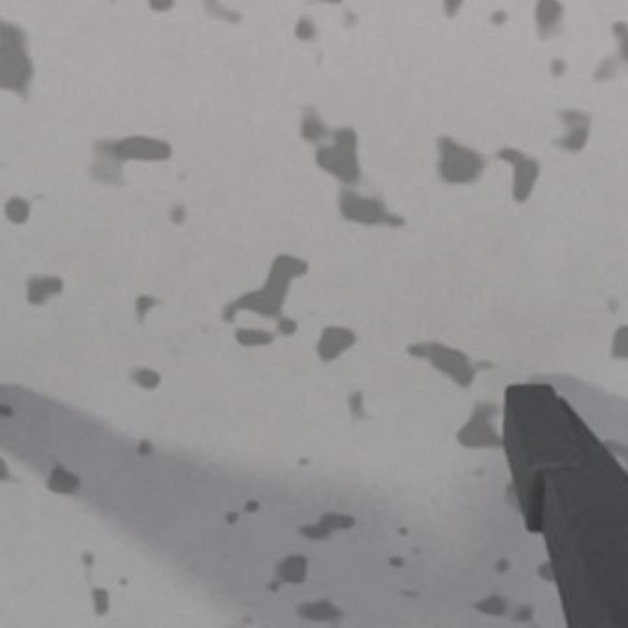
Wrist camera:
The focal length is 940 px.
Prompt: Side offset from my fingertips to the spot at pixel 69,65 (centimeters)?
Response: Left by 2.0 centimeters.

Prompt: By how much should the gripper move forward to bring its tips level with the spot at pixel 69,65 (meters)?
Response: Approx. 0.006 meters.

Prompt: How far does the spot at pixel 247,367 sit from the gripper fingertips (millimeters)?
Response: Approx. 8 millimeters.

